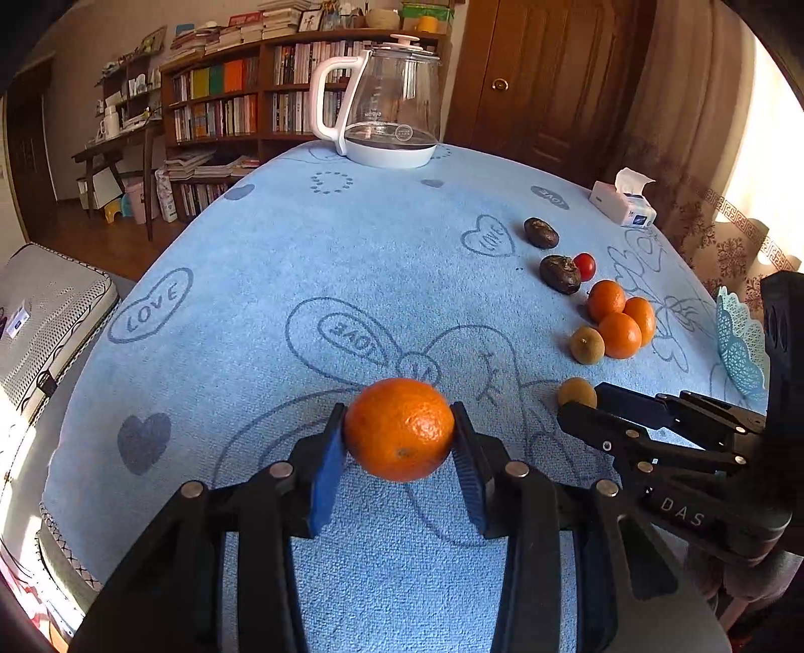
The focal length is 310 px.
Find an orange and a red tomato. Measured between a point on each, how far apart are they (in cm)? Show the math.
Orange: at (400, 422), depth: about 9.6 cm
Red tomato: at (584, 261), depth: about 26.0 cm
Gap in the image plane: about 20.7 cm
Depth gap = 26.0 - 9.6 = 16.4 cm
Straight-line distance = sqrt(gap in the image plane^2 + depth gap^2) = sqrt(20.7^2 + 16.4^2) = 26.4 cm
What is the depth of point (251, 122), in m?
1.18
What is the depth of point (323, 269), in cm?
22.6
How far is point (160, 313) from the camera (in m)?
0.17
